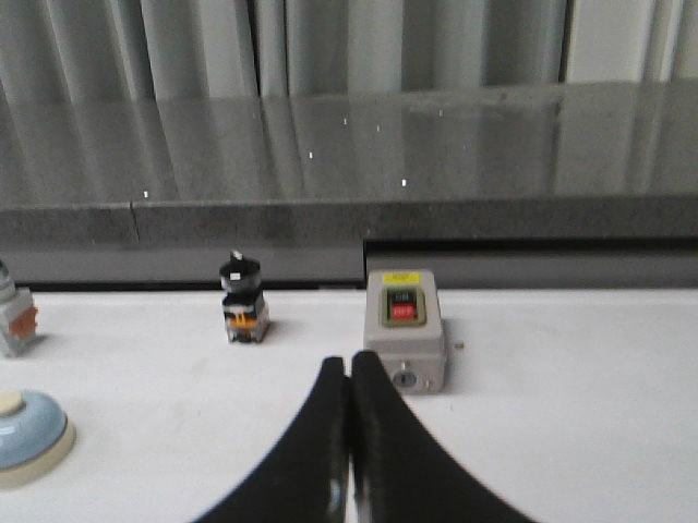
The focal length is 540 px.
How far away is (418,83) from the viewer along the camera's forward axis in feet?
3.68

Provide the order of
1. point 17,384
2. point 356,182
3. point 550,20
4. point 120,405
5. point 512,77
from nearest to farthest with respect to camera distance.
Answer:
point 120,405 → point 17,384 → point 356,182 → point 550,20 → point 512,77

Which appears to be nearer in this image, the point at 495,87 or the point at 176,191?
the point at 176,191

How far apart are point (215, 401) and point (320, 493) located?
35.8cm

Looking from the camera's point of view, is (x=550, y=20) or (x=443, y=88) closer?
(x=550, y=20)

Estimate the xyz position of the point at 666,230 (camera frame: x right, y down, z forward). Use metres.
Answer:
(0.279, -0.016, 0.471)

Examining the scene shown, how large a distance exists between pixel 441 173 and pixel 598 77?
65.2 cm

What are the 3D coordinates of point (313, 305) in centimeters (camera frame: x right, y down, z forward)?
(-3.1, 5.5, 52.0)

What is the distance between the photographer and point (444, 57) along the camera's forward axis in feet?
3.62

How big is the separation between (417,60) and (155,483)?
966 mm

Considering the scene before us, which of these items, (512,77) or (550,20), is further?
(512,77)

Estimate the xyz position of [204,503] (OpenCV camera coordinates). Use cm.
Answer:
(-8.3, 15.1, 32.0)

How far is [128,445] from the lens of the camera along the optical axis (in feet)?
1.20

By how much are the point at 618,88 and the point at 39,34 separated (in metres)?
1.14

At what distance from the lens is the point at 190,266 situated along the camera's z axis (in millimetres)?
553

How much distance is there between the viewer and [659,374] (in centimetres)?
39.9

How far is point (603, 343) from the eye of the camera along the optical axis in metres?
0.44

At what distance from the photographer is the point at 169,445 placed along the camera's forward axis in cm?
36.4

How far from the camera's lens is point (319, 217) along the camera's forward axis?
0.50 m

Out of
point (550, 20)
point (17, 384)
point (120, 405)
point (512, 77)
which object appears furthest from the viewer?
point (512, 77)

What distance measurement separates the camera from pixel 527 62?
1.06 metres

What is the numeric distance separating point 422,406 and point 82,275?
388mm

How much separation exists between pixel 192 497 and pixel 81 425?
0.12 meters
